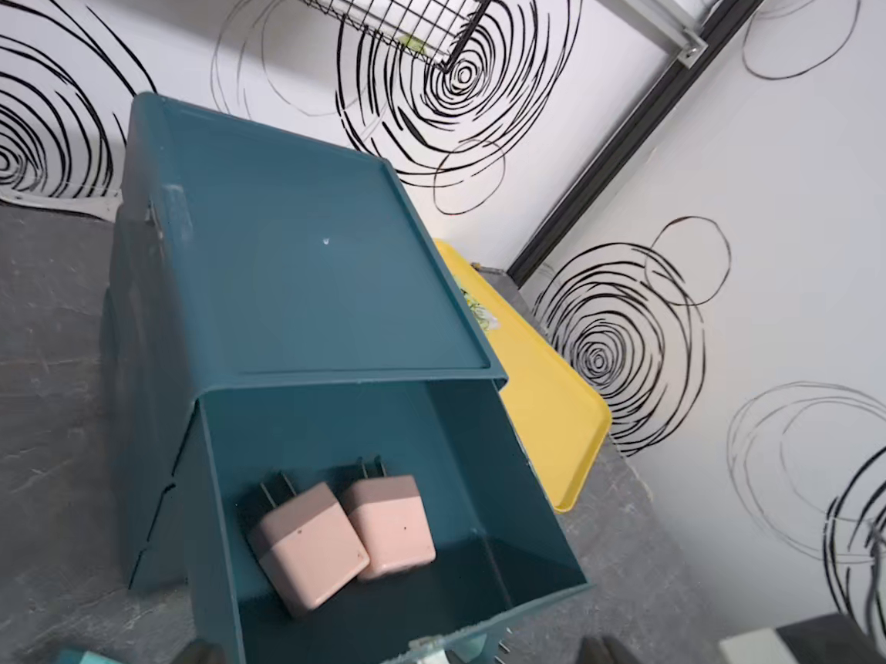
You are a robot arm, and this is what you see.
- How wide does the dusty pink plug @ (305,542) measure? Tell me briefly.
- That'd be about 1.7 inches.
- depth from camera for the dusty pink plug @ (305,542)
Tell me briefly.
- 9.5 inches from the camera.
